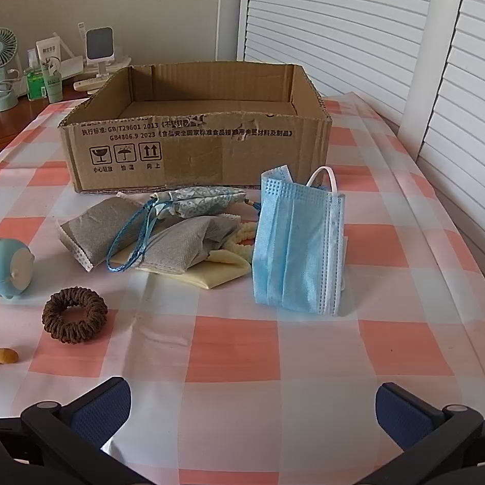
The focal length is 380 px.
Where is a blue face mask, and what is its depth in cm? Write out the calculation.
Location: (301, 251)
Endpoints: (293, 311), (305, 184)
Size in the image = √((305 − 293)² + (311 − 184)²) = 128 px
Real size ≈ 8.7 cm
Depth = focal length × real size ÷ size in the image = 380 × 8.7 ÷ 128 = 25.8 cm
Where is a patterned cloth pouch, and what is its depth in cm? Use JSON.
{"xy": [198, 200], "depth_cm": 30.2}
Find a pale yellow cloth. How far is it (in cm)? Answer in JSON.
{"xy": [216, 274], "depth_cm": 27.5}
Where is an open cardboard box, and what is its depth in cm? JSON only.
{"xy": [196, 146], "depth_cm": 32.6}
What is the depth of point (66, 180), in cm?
37.4
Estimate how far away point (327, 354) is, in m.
0.242
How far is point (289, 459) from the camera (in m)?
0.193
